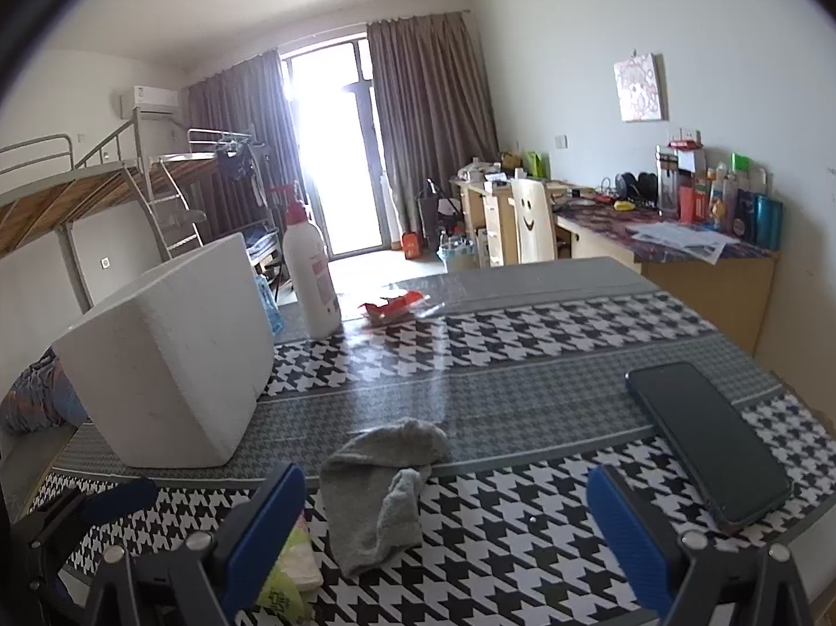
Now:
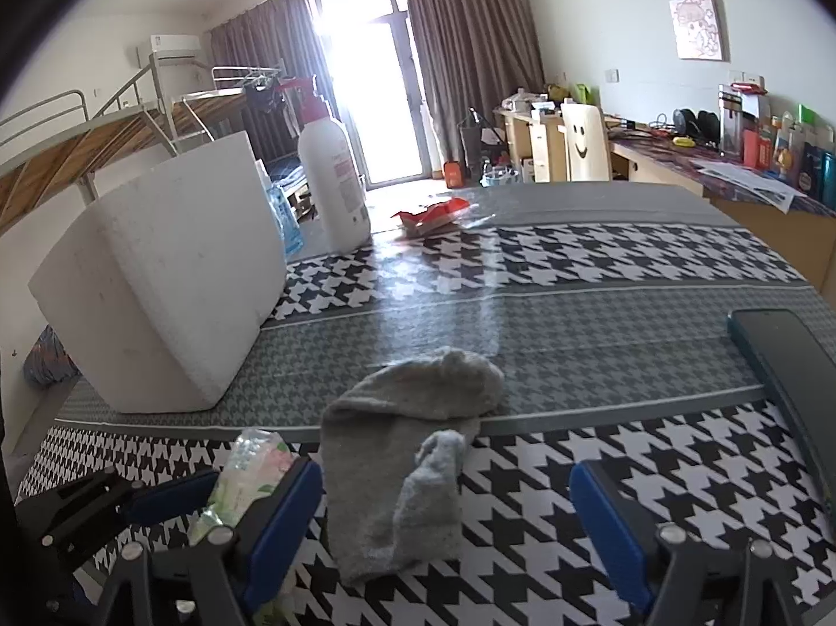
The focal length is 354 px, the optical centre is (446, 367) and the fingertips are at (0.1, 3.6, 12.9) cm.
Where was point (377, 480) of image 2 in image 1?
[363, 509]
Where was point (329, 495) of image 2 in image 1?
[329, 521]
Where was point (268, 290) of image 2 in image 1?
[261, 369]
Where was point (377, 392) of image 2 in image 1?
[359, 450]
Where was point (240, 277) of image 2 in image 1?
[241, 361]
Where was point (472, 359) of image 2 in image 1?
[423, 425]
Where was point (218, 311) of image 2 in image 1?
[227, 388]
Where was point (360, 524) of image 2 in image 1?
[353, 536]
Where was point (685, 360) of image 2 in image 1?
[587, 414]
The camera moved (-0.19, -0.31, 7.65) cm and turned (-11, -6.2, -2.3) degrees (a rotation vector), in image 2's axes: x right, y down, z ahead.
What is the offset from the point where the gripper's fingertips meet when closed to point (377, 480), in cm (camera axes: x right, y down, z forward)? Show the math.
Same point in image 1: (363, 509)
Lens distortion: too large to triangulate
Depth ≈ 14.4 cm
Right of the camera ≈ -2.9 cm
Down from the camera ≈ 4.9 cm
Offset = (right, down, depth) - fingertips = (-2.9, 4.9, 14.4) - (0.1, 3.6, 12.9) = (-3.0, 1.3, 1.5) cm
Between the fingers? maybe
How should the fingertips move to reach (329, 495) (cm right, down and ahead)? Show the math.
Same point in image 1: (329, 521)
Lens distortion: too large to triangulate
Depth ≈ 14.2 cm
Right of the camera ≈ -5.1 cm
Down from the camera ≈ 5.6 cm
Offset = (right, down, depth) - fingertips = (-5.1, 5.6, 14.2) - (0.1, 3.6, 12.9) = (-5.2, 2.0, 1.3) cm
Between the fingers? no
